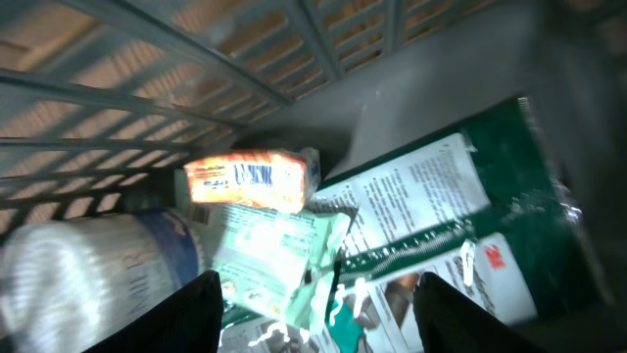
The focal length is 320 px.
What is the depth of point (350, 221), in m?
0.22
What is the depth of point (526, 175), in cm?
19.9
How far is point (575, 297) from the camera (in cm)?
20.1
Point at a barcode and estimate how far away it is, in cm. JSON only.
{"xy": [253, 175], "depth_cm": 18.2}
